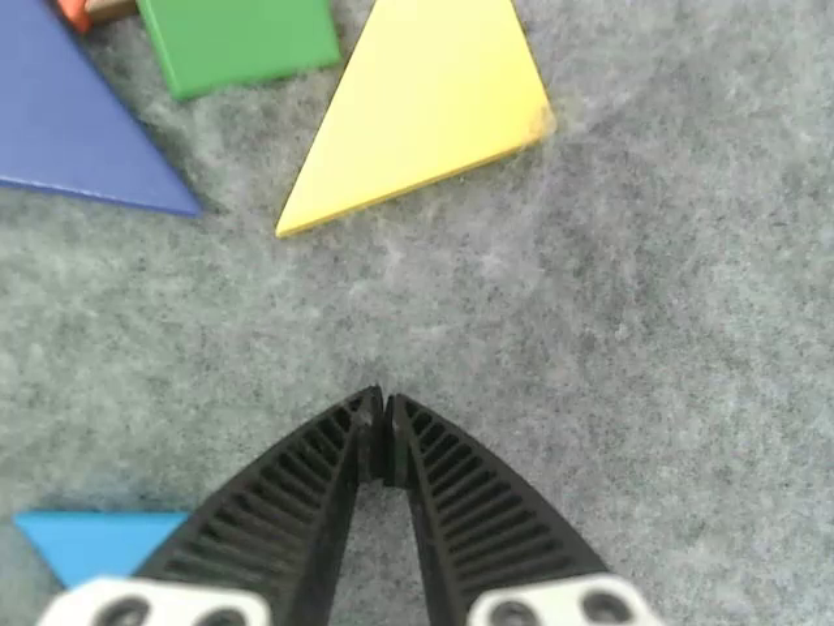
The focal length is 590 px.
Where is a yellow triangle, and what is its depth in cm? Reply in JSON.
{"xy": [430, 106], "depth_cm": 13.5}
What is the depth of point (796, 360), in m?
0.16
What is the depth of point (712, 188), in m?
0.16
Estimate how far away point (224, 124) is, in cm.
12.7
